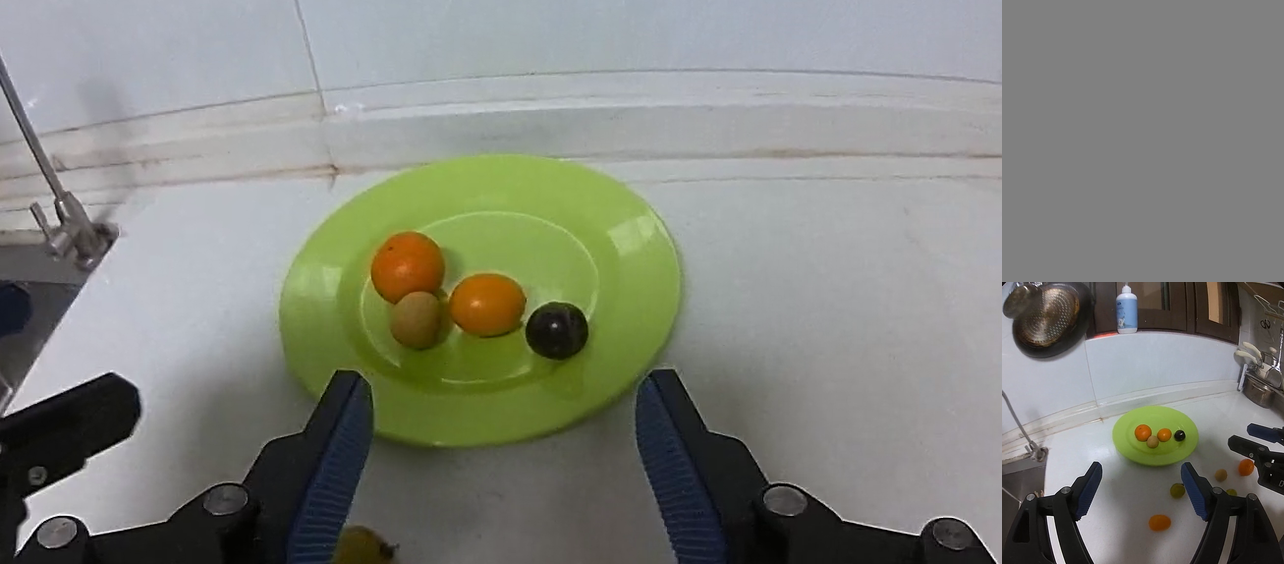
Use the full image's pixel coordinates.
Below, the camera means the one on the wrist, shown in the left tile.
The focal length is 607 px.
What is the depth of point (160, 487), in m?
0.249
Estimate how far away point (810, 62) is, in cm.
38.6
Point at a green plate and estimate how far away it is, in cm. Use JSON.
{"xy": [624, 331], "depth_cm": 29.1}
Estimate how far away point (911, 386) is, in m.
0.253
